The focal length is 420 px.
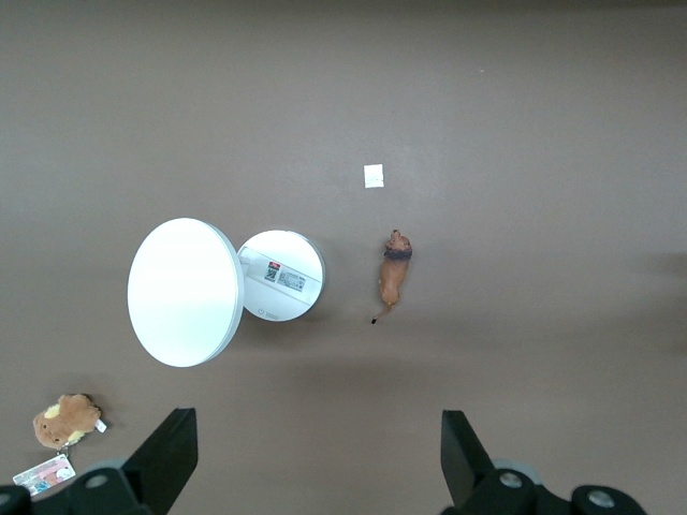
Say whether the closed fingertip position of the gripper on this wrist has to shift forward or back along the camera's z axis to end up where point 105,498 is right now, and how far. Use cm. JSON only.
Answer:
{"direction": "back", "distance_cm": 6.7}

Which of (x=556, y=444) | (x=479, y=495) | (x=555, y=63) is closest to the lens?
(x=479, y=495)

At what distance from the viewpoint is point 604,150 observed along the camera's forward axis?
53.3cm

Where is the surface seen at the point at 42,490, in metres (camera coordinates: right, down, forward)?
(-0.433, 0.326, 0.588)

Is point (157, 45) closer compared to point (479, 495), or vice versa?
point (479, 495)

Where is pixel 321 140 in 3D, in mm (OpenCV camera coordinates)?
(-33, -160, 546)

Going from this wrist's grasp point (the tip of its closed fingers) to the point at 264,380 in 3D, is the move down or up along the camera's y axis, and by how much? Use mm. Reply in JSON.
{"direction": "down", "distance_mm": 101}

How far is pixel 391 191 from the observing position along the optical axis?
0.55 metres

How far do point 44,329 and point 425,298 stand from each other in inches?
20.95

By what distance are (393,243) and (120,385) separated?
1.414 ft

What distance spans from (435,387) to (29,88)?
0.68 meters

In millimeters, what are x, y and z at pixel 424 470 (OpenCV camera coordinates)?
(108, 289, 573)

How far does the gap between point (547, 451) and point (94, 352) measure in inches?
25.28

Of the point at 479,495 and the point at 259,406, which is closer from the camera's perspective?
the point at 479,495

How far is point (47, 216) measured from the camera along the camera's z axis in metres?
0.57

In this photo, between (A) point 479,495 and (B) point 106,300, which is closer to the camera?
(A) point 479,495

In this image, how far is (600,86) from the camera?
52.8 cm

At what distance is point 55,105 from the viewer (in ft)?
1.82

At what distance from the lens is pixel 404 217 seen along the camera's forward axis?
1.804 ft

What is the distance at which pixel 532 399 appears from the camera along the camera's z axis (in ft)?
1.84

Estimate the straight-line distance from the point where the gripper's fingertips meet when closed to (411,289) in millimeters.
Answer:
405

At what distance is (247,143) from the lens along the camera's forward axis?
0.55 meters

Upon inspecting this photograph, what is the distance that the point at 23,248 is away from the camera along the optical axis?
0.57 meters

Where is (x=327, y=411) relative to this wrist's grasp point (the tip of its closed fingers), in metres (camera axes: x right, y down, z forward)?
(-0.016, 0.144, 0.408)

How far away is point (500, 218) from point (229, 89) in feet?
1.30

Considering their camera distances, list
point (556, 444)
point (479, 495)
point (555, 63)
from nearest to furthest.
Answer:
point (479, 495) → point (555, 63) → point (556, 444)

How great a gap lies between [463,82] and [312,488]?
1.928ft
